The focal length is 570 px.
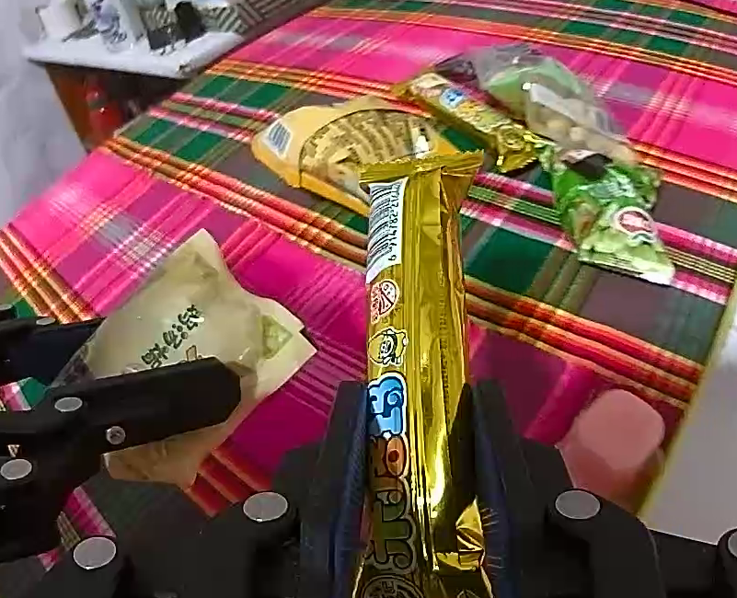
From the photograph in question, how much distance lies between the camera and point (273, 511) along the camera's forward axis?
0.081 m

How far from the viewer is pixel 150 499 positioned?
0.726ft

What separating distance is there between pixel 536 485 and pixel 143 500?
193 millimetres

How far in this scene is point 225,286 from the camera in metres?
0.168

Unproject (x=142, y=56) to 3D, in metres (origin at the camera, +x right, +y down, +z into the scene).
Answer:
(-0.301, -0.307, 0.647)

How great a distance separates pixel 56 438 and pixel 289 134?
0.742 feet

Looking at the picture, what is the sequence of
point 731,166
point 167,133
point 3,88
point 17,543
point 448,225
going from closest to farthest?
point 17,543 < point 448,225 < point 731,166 < point 167,133 < point 3,88

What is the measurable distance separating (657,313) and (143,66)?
0.656m

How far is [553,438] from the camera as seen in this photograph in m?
0.200

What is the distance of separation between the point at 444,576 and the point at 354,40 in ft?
1.631

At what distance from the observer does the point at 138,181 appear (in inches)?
15.78

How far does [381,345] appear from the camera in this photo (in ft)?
0.390

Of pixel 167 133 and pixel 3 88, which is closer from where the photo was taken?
pixel 167 133

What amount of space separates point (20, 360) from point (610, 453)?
0.183m

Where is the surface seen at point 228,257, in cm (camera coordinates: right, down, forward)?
(-8.0, -2.3, 31.5)

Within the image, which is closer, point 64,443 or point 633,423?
point 64,443

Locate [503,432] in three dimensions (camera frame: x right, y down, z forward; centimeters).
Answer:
(2.4, 2.5, 9.9)

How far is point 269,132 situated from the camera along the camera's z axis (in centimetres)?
31.8

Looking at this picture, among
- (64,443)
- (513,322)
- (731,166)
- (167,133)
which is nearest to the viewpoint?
(64,443)

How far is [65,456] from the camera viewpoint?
0.108m

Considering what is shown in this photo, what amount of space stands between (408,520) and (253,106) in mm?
407

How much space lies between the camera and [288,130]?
0.983ft

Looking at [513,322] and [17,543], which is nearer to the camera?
[17,543]
